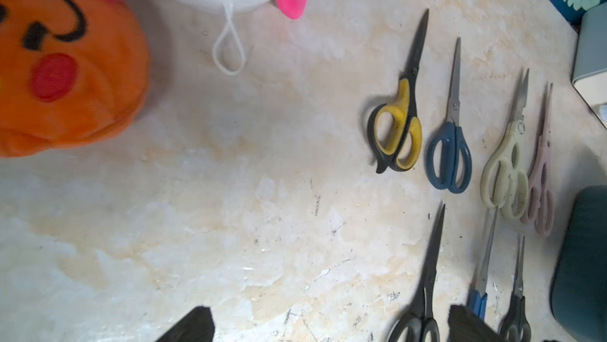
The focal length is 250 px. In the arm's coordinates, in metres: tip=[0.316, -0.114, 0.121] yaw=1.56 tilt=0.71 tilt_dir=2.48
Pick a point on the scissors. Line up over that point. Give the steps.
Scissors: at (451, 134)
Spot straight below the gripper: (270, 259)
Offset right in the image ≈ 0.189 m
Offset up in the image ≈ 0.106 m
Image right, in the arm's axes = (cos(yaw), sin(yaw)) = (cos(1.56), sin(1.56)) = (0.011, 1.000)
Image up, in the arm's axes = (-sin(yaw), cos(yaw)) = (-1.000, 0.011)
Move = offset right × image right + offset up × image up = 0.189 × (0.011, 1.000) + 0.106 × (-1.000, 0.011) = (-0.104, 0.190) m
Goal = tip + move = (0.316, -0.114) + (-0.104, 0.190) = (0.212, 0.076) m
Distance to move = √((-0.104)² + 0.190²) = 0.217 m
Lined up before the move (within 0.02 m)? 0.217 ≥ 0.02, so no
